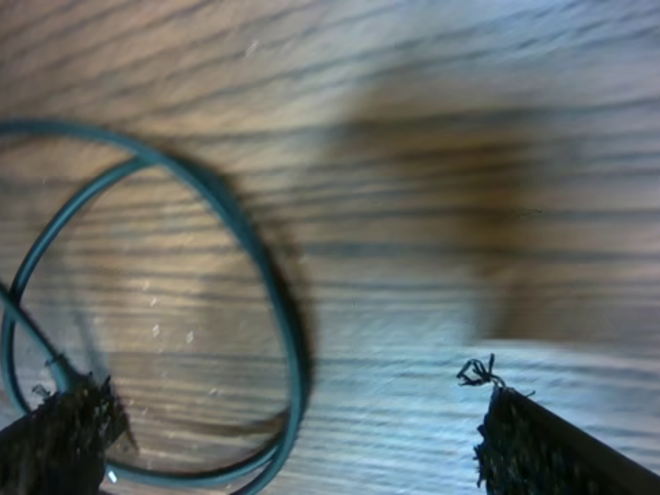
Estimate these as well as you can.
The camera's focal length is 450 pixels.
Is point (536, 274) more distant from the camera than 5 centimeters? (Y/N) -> Y
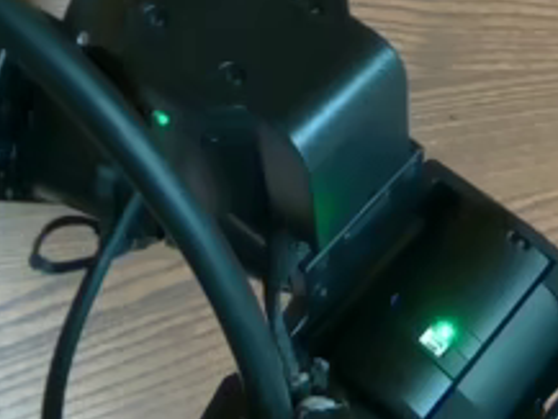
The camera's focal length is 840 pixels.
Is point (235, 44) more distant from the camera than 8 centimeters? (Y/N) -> Y
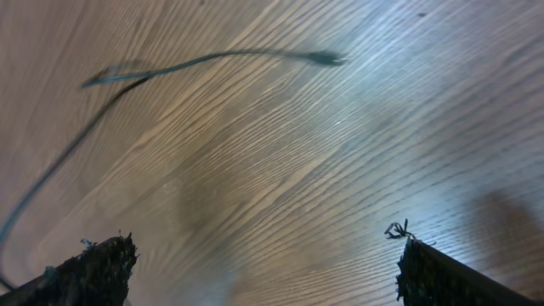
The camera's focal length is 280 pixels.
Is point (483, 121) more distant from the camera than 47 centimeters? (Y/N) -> N
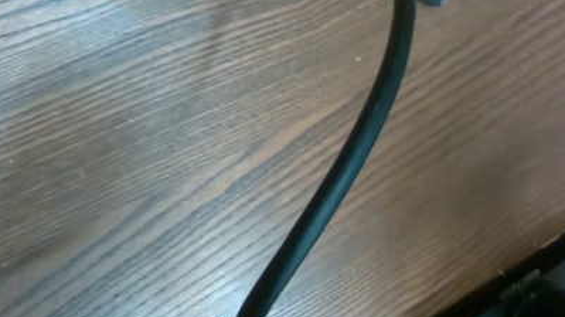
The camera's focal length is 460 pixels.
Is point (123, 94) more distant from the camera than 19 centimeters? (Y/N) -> Y
